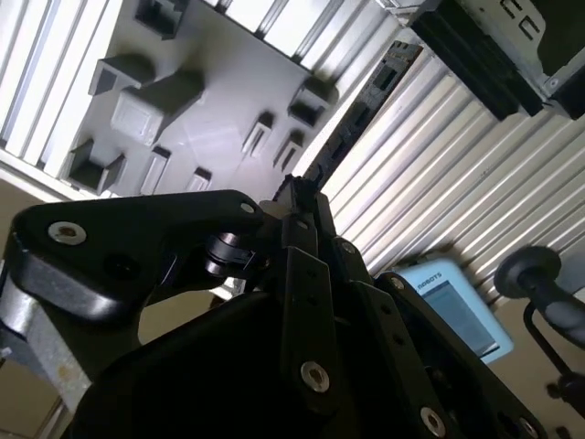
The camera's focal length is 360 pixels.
Report the depth value at the surface at (156, 225). Answer in millimeters. -> ~85 mm.
The surface at (311, 43) closer than 600 mm to the lens? Return a boolean. -> True
How far is the surface at (506, 67) from where the picture was taken in millimeters? -> ~200 mm.
So which is further, the surface at (243, 268) or the surface at (97, 177)? -> The surface at (97, 177).
Answer this for the image: the surface at (324, 255) closer to the camera than the surface at (153, 274)? Return a boolean. -> False
